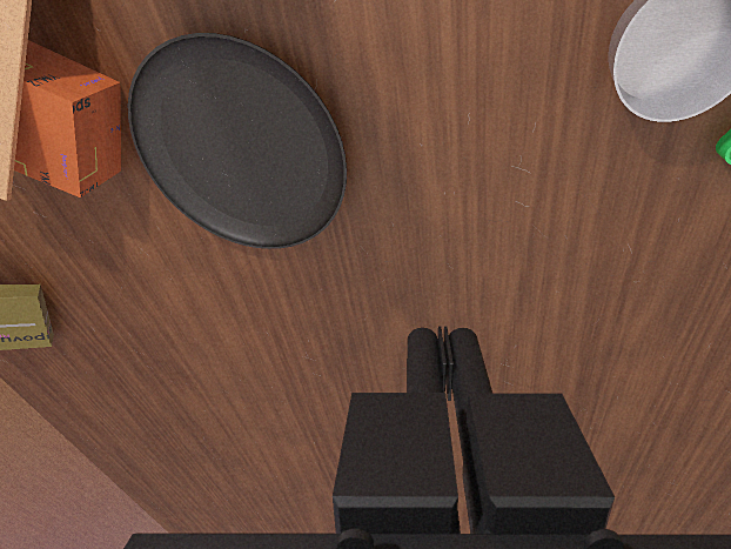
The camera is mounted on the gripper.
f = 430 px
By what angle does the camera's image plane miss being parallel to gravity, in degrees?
50°
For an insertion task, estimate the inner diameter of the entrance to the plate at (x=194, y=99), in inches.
6.3 inches
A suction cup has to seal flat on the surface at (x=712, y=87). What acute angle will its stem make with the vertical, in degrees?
83°
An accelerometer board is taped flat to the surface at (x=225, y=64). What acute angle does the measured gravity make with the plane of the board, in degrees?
88°
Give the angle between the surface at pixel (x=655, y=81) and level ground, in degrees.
0°
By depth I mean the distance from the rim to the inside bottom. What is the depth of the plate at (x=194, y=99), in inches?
0.4 inches
